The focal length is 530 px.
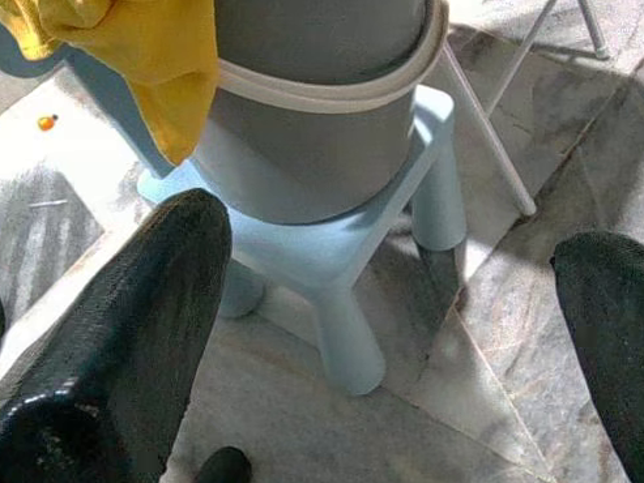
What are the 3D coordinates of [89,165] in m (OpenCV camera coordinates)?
(-0.455, -0.150, 1.045)

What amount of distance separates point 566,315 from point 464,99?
2.093ft

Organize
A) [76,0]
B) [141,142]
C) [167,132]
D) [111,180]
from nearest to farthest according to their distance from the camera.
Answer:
[76,0] → [167,132] → [141,142] → [111,180]

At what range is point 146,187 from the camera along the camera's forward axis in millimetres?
636

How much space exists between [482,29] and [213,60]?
2.977ft

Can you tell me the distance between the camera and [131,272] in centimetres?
7.2

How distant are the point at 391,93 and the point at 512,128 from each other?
601mm

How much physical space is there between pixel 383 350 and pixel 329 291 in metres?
0.261

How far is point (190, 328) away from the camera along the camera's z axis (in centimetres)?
8.4

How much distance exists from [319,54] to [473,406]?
53.3 centimetres

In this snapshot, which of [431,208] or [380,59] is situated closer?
[380,59]

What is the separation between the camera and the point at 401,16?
379 mm

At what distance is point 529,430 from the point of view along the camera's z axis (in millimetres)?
670

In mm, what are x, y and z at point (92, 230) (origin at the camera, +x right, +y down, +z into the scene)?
(-414, -20, 961)

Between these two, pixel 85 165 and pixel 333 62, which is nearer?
pixel 333 62

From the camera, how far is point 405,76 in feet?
1.357

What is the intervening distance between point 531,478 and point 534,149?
529mm

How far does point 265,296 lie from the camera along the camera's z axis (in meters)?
0.832

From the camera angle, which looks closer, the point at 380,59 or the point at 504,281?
the point at 380,59

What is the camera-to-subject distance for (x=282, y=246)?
0.547 meters

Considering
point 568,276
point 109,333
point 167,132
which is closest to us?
point 109,333

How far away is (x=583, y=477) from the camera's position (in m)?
0.632

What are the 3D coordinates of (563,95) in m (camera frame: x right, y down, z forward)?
(0.443, -0.267, 0.938)
